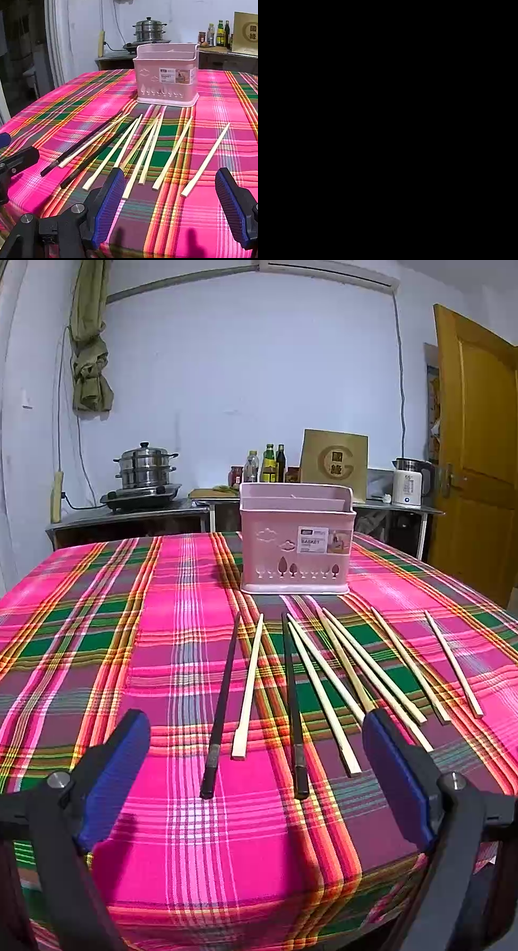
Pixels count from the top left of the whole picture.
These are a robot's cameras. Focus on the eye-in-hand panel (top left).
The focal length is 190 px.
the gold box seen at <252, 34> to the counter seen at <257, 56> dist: 6.3 inches
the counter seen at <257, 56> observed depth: 38.4 inches
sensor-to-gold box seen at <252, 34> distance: 36.4 inches
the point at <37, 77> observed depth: 76.7 inches
